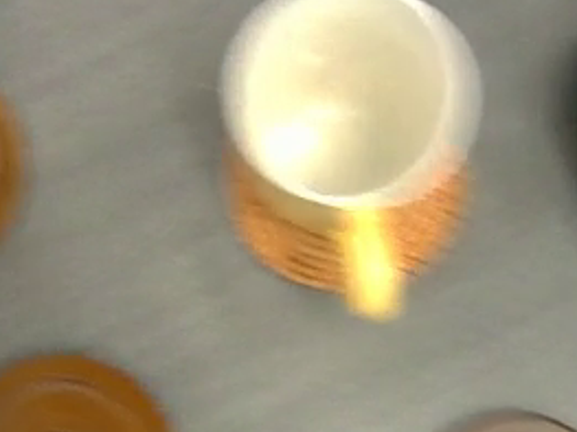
- distance from camera to pixel <325, 354>: 43 centimetres
- depth to pixel <477, 191>: 45 centimetres
- pixel <514, 196> distance from lens: 45 centimetres
- depth of pixel <240, 200>: 44 centimetres
- pixel <472, 152> to pixel <163, 167> dist: 14 centimetres
- pixel <165, 411> / pixel <240, 200> distance: 10 centimetres
- distance from pixel <514, 196> to pixel <325, 354>: 11 centimetres
- pixel <163, 167> distance from lens: 45 centimetres
